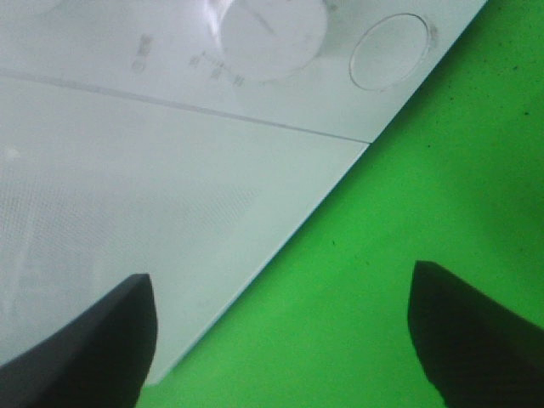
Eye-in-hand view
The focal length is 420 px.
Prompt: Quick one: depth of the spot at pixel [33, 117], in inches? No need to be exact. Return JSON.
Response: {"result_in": 6}

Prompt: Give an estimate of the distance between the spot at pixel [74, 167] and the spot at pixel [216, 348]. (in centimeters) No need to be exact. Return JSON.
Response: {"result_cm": 24}

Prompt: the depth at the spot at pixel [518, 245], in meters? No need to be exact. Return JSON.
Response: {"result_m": 0.17}

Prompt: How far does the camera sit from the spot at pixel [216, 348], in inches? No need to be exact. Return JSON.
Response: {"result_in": 14}

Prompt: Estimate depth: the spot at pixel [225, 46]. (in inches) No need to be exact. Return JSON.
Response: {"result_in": 5}

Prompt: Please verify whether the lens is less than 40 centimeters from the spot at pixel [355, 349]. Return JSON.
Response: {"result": true}

